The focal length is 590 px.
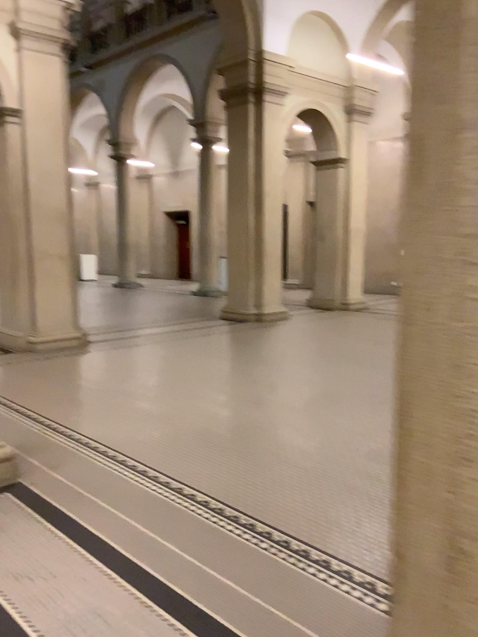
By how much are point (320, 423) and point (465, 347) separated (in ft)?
13.7

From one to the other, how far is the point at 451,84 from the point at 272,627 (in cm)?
213

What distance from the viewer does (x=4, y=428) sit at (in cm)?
466

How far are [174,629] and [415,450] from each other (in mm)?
1772

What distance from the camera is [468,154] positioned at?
65 cm

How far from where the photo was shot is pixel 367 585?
255cm

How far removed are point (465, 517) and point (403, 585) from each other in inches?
14.5

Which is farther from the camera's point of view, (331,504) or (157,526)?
(331,504)

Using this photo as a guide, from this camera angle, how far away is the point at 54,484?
3677 mm

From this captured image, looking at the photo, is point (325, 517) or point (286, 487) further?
point (286, 487)

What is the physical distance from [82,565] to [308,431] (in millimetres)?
2250

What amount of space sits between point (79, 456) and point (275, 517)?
1594 millimetres

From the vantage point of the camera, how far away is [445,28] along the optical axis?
0.82 meters

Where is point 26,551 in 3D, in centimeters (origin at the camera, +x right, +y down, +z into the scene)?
(-104, 114, 287)

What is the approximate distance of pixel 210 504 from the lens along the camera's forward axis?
11.1ft

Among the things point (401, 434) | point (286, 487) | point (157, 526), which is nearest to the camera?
point (401, 434)

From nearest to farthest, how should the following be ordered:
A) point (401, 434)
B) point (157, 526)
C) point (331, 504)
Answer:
point (401, 434), point (157, 526), point (331, 504)

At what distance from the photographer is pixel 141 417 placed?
489 centimetres

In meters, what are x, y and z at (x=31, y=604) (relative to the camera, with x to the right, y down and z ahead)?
(-0.85, 1.18, 2.43)

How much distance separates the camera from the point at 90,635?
224 cm

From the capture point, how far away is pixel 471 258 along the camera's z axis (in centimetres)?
64

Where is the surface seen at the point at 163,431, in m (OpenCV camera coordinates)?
(-0.59, 0.88, 4.60)
